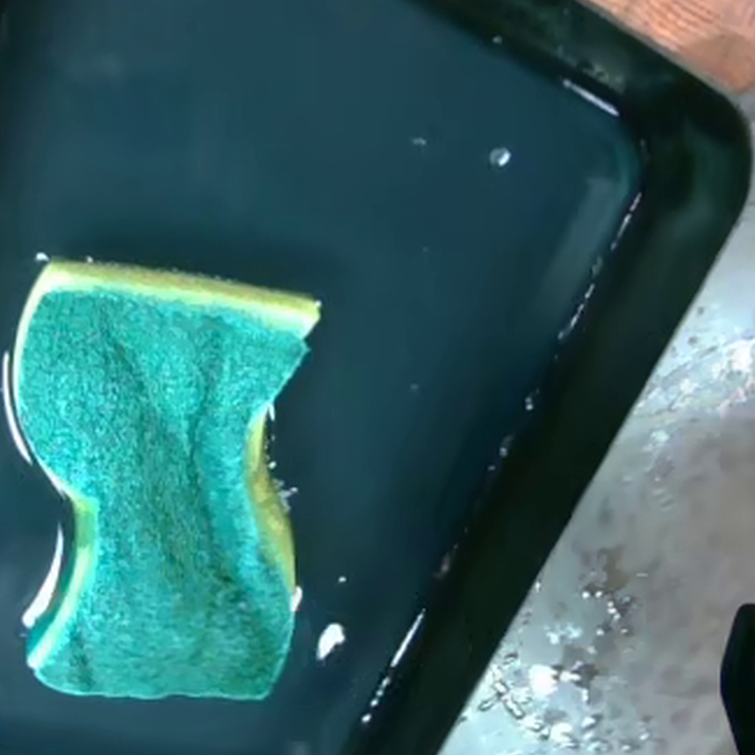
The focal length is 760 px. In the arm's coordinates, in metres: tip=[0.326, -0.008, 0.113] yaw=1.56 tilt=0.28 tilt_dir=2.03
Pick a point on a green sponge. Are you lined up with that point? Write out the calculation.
Green sponge: at (159, 351)
Going straight down, the gripper lands at: (248, 396)
Gap right in the picture ≈ -0.020 m
Gap up in the picture ≈ 0.013 m
Picture right, in the arm's axes = (cos(yaw), sin(yaw)) = (cos(1.56), sin(1.56)) = (0.011, 1.000)
Picture up, in the arm's axes = (-sin(yaw), cos(yaw)) = (-1.000, 0.011)
Move = gap right × picture right + gap up × picture up = -0.020 × (0.011, 1.000) + 0.013 × (-1.000, 0.011) = (-0.013, -0.020) m
Target = tip + move = (0.326, -0.008) + (-0.013, -0.020) = (0.313, -0.028) m
Length of the move = √((-0.013)² + (-0.020)²) = 0.024 m
Lined up (within 0.02 m)? 0.024 ≥ 0.02, so no
